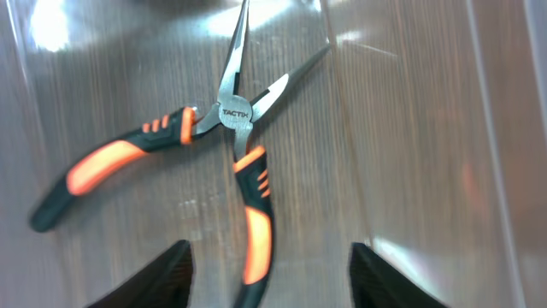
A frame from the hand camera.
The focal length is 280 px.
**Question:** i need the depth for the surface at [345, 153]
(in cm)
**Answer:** 15.2 centimeters.

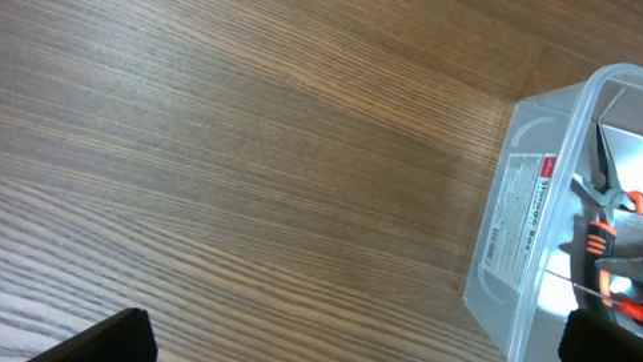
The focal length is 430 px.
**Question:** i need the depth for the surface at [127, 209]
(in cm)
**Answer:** 29.7 centimeters.

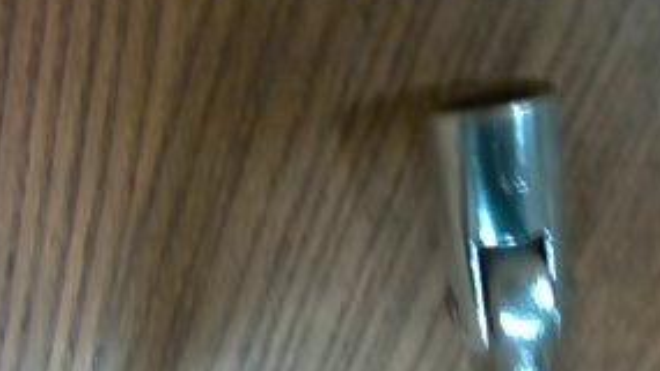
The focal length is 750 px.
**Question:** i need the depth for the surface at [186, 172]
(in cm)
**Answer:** 10.5 centimeters.

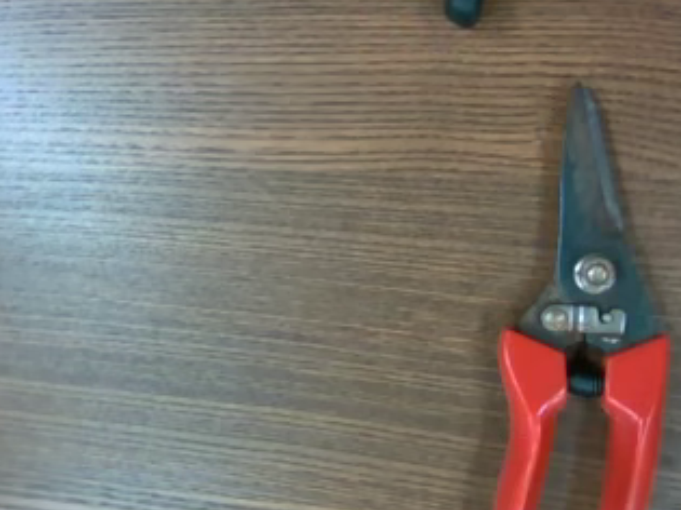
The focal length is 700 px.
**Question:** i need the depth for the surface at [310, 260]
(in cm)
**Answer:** 24.1 centimeters.

